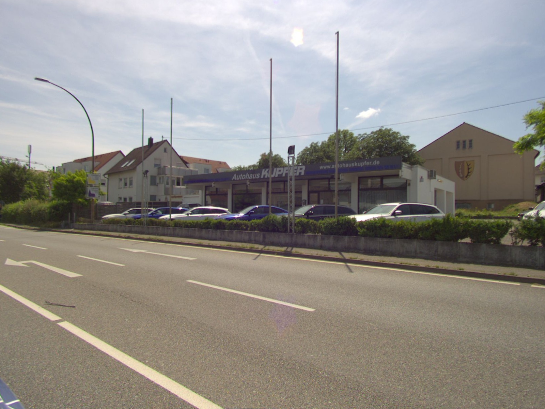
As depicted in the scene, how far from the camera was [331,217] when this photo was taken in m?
11.1

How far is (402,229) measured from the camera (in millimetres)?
9533

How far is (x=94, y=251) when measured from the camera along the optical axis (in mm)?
12299

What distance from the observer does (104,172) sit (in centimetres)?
6484

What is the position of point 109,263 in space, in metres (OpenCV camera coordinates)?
(-4.49, 1.59, 9.13)

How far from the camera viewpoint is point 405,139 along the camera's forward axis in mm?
45742

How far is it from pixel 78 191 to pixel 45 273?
20634mm

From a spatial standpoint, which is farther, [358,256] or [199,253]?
[199,253]

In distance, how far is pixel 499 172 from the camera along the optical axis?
47216mm

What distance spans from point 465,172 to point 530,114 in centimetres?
4619

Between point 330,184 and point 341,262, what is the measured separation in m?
16.8

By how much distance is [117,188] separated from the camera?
51.7 metres

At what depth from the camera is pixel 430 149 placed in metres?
51.6

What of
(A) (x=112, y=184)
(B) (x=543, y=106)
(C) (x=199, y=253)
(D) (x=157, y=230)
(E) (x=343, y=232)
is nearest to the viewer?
(B) (x=543, y=106)

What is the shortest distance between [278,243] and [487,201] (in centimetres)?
4572

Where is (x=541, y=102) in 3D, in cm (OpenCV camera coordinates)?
(622, -231, 822)

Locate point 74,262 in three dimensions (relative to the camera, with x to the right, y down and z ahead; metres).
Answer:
(-5.61, 1.60, 9.35)

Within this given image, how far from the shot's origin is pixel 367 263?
8610mm

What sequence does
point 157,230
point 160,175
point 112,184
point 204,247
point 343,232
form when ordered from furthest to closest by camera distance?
1. point 112,184
2. point 160,175
3. point 157,230
4. point 204,247
5. point 343,232

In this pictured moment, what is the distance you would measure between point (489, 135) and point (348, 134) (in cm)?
2669

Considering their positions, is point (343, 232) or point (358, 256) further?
point (343, 232)

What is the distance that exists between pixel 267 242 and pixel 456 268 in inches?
260

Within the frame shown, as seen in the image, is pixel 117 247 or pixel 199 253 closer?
pixel 199 253
